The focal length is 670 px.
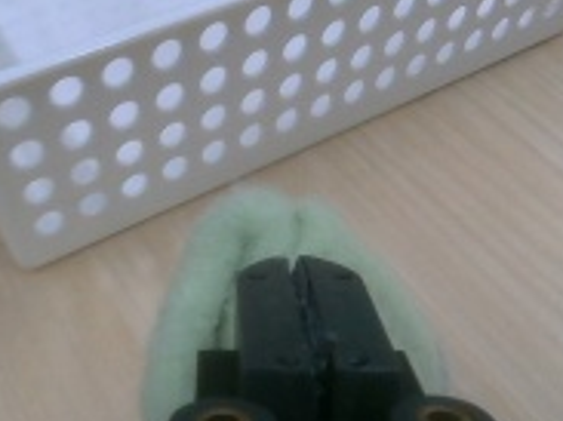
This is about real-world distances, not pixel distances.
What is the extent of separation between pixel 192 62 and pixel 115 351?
9.0 cm

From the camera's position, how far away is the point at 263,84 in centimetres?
21.9

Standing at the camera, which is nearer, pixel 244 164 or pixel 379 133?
pixel 244 164

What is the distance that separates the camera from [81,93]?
0.176 meters

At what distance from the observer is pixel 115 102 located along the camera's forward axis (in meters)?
0.187

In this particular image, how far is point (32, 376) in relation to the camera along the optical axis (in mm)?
195

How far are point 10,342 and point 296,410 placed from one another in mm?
154

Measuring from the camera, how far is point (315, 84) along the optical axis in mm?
235

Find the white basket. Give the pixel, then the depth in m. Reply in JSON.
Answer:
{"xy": [223, 127], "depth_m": 0.223}

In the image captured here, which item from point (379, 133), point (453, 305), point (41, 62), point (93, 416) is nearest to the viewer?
point (41, 62)

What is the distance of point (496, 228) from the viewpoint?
0.244 m

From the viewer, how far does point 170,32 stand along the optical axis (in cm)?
17.9

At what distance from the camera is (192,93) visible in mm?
203

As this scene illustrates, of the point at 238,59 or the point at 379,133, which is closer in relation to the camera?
the point at 238,59

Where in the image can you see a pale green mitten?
(192, 314)

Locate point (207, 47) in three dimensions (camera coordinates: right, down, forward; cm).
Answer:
(-2.1, -4.6, 19.3)

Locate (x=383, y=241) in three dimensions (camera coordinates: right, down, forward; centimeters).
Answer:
(3.5, 1.1, 23.7)

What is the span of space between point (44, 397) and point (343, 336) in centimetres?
13.8

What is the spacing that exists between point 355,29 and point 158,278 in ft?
0.342
